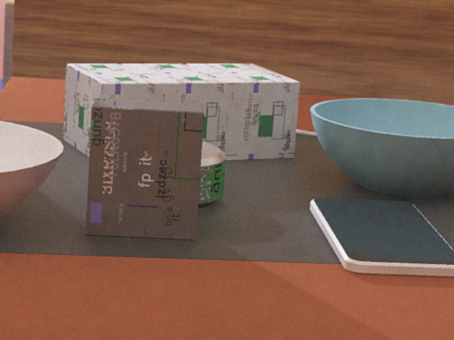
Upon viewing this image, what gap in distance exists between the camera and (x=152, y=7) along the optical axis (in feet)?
4.92

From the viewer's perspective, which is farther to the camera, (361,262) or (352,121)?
(352,121)

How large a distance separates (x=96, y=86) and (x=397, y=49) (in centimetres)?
56.2

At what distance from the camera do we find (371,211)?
93.0 centimetres

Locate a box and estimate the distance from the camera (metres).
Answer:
(225, 93), 1.075 metres

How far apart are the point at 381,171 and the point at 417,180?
0.088 ft

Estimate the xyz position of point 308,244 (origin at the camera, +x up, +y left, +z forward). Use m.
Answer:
(-0.048, -0.052, 0.868)

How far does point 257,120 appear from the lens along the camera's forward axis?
1.09 metres

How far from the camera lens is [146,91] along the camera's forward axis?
104.6cm

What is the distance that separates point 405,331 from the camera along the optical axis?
0.72 metres

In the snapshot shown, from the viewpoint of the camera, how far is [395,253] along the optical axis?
2.733ft

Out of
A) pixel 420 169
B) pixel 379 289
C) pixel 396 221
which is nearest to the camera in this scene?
pixel 379 289

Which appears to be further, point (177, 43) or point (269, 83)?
point (177, 43)

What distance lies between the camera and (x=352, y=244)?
2.773 ft

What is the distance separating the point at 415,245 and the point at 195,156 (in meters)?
0.15

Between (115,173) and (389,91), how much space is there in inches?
28.97

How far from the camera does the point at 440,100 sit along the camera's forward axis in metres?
1.53

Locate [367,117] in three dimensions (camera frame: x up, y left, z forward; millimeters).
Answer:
(43, -114, 1098)
